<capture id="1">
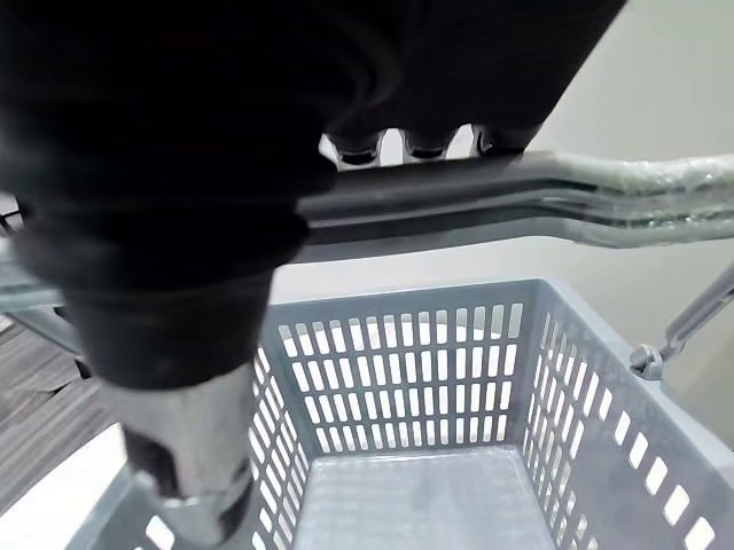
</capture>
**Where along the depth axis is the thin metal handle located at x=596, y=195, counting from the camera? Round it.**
About 9 cm

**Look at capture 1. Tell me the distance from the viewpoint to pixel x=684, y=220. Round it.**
About 9 cm

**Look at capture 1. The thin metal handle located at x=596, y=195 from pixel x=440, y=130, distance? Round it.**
About 5 cm

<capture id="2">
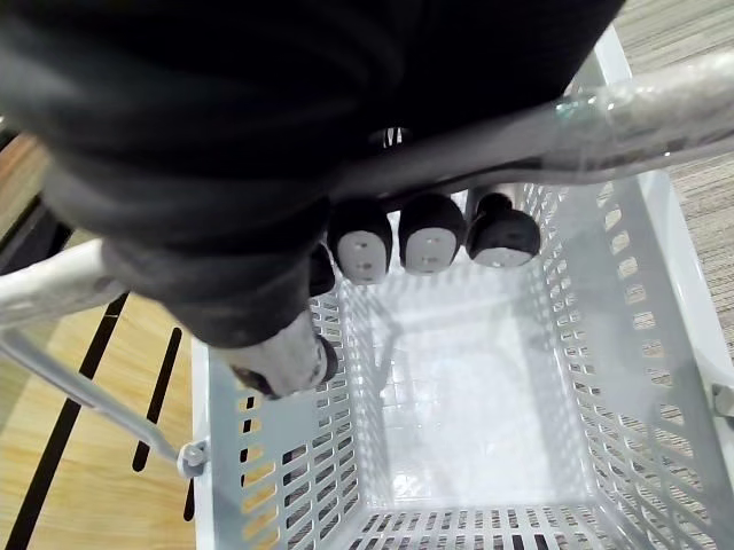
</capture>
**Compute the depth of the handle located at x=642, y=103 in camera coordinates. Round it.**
About 6 cm

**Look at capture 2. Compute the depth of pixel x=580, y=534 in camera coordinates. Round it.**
About 24 cm

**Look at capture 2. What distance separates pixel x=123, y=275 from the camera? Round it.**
About 6 cm

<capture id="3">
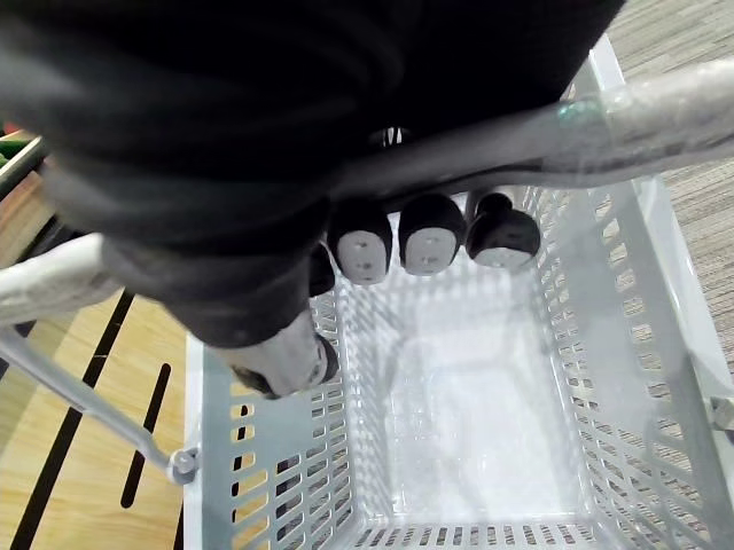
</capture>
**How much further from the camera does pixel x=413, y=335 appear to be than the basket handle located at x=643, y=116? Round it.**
About 30 cm

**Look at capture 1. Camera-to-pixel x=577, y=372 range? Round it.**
About 24 cm

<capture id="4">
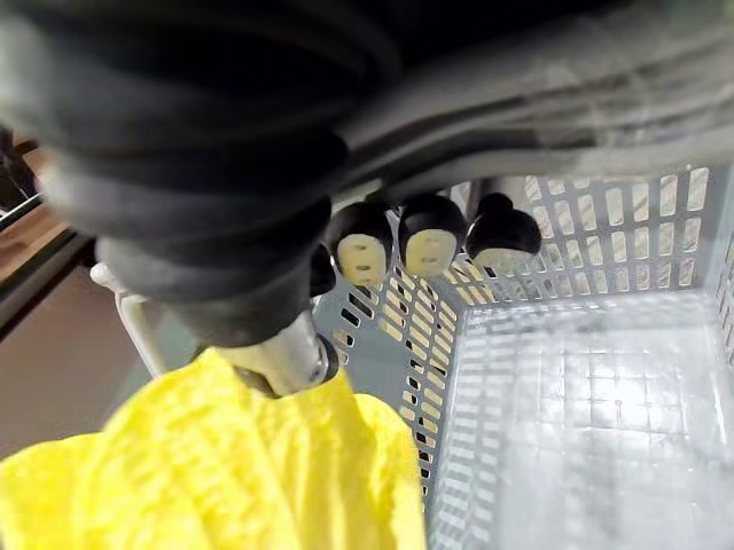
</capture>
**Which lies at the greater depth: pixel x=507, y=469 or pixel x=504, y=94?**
Pixel x=507, y=469

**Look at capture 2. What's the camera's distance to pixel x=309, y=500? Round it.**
About 26 cm

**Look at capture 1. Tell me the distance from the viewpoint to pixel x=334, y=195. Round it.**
About 9 cm

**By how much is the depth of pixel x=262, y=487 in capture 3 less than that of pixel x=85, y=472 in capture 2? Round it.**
16 cm

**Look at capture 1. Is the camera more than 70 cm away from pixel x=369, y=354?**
No

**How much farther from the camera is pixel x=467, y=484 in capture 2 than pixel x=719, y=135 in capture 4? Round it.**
25 cm

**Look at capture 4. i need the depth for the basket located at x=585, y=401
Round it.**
About 29 cm

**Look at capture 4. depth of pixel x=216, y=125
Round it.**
About 5 cm

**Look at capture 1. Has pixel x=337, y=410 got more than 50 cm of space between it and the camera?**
No

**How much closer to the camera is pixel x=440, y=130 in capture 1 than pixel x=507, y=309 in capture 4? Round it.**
28 cm

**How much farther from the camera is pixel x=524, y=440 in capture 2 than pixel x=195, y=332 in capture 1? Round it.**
25 cm

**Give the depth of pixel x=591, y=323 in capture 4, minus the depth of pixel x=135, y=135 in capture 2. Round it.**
27 cm

